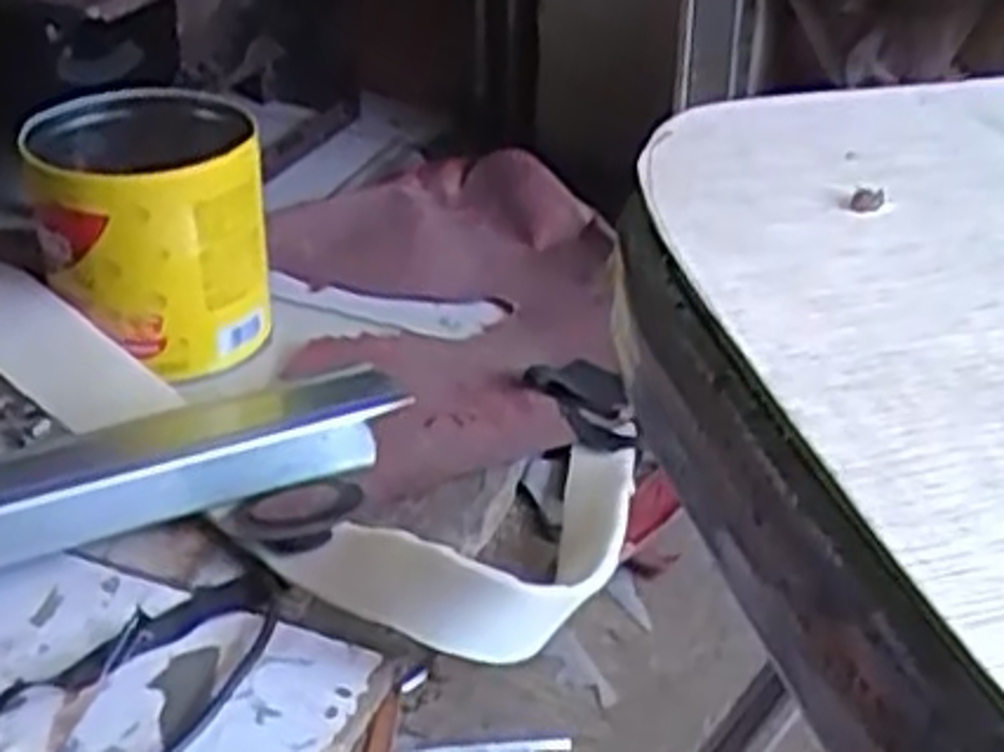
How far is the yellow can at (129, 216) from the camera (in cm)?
92.9
